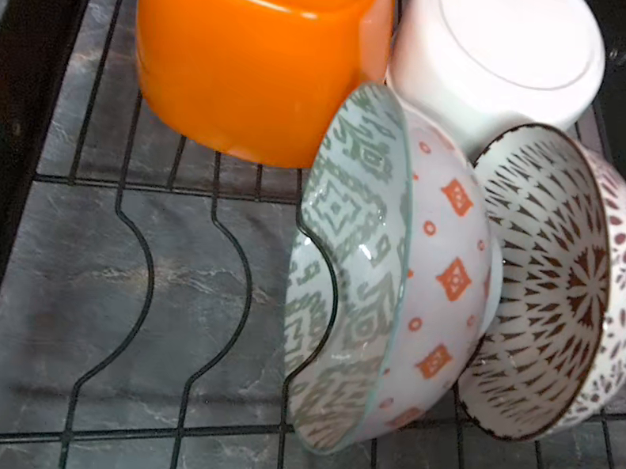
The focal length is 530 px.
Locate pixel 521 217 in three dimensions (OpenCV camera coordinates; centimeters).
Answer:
(9.8, -0.8, 23.8)

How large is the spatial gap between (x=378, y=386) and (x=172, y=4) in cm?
14.4

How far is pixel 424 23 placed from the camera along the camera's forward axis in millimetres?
231

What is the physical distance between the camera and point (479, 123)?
232 mm

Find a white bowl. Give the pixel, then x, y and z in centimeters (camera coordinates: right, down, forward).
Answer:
[502, 33], at (8.8, -8.8, 23.1)

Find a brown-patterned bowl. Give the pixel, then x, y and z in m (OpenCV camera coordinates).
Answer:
(568, 278), at (0.115, 0.019, 0.224)

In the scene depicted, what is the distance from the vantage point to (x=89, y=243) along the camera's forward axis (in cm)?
25.6

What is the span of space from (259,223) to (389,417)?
0.134 metres

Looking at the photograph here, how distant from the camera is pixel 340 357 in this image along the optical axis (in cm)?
22.6

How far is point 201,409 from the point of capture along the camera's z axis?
23.5 cm

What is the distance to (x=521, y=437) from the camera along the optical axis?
17.7 centimetres

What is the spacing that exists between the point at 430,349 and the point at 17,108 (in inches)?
6.52

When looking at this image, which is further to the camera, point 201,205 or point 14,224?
point 201,205

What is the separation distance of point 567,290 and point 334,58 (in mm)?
138

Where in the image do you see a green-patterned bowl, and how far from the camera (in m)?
(379, 278), 0.239 m

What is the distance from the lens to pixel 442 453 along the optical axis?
0.773 ft

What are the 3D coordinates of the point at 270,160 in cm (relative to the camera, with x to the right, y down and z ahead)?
(-1.6, -3.2, 24.7)

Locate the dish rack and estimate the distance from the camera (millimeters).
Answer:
[1, 114], 199 millimeters

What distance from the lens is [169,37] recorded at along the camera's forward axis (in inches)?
8.32

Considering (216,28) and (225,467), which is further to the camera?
(225,467)

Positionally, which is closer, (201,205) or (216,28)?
(216,28)
